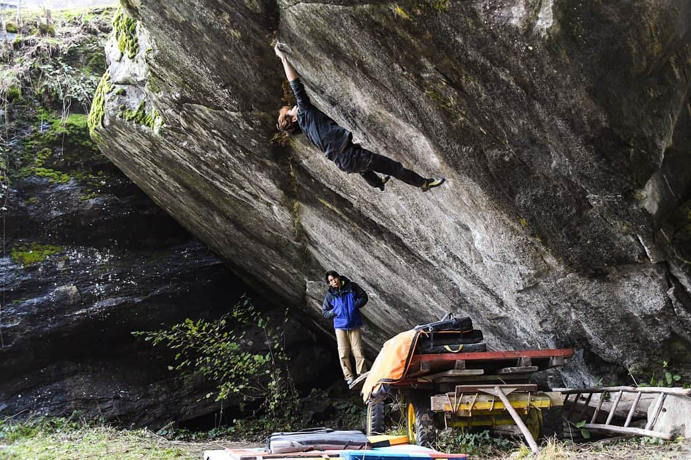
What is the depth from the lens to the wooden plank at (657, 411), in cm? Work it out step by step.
Edge pixels: (663, 394), (647, 430)
Actual size across the view ≈ 41.7 cm
Apparent size = √((663 - 647)² + (430 - 394)²) = 39 px
Focal length ≈ 560 px
Distance = focal length · actual size / apparent size = 560 · 41.7 / 39 = 598.8 cm
